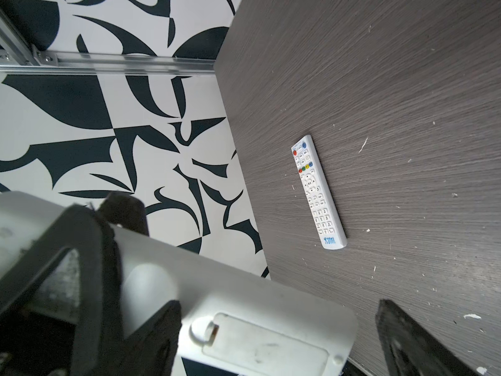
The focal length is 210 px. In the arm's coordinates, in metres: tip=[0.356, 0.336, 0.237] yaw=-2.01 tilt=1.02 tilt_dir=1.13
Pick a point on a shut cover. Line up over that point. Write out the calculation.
Shut cover: at (264, 345)
Going straight down, the gripper lands at: (474, 189)
Error right in the image ≈ -0.001 m
Error up in the image ≈ -0.021 m
Image right, in the arm's axes = (cos(yaw), sin(yaw)) = (cos(-2.01), sin(-2.01)) = (-0.425, -0.905)
Image up, in the arm's axes = (-sin(yaw), cos(yaw)) = (0.905, -0.425)
Move = error right · image right + error up · image up = -0.001 · (-0.425, -0.905) + (-0.021) · (0.905, -0.425) = (-0.019, 0.010) m
Target = tip + move = (0.356, 0.336) + (-0.019, 0.010) = (0.337, 0.346) m
Length of the move = √((-0.019)² + 0.010²) = 0.021 m
Lined up before the move (within 0.02 m)? 0.021 ≥ 0.02, so no
